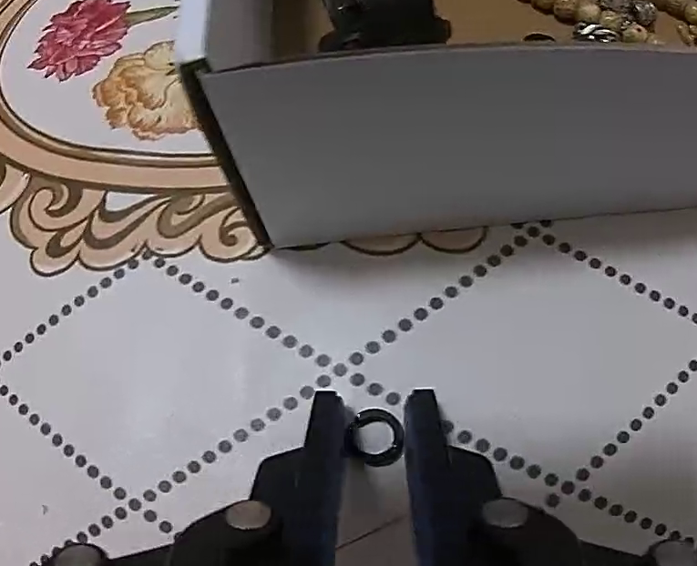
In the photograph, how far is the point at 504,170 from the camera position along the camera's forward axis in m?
0.12

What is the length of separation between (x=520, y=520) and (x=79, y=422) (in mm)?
113

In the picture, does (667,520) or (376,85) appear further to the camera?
(667,520)

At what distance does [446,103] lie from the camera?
95 mm

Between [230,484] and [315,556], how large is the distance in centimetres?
5.6

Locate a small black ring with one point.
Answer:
(374, 436)

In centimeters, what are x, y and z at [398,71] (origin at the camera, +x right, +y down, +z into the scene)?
(0.8, -3.4, 8.6)

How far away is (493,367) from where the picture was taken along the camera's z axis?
133 mm

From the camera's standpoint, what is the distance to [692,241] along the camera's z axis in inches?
5.55

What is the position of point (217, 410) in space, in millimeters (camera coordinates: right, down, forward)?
(-33, 32, 134)

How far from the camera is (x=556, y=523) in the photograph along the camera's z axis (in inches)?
3.03

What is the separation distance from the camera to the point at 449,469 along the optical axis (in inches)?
3.80

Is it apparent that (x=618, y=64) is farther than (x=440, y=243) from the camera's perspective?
No

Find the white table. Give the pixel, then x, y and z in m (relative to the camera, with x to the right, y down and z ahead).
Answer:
(91,370), at (-0.069, 0.024, 0.139)

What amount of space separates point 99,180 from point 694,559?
17.6cm

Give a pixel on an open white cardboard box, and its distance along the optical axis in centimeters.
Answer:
(547, 134), 10.5 centimeters

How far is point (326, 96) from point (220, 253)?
7.0 cm

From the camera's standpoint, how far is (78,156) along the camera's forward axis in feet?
0.54

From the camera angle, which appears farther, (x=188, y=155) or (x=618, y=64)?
(x=188, y=155)

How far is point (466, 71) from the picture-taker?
3.41 inches
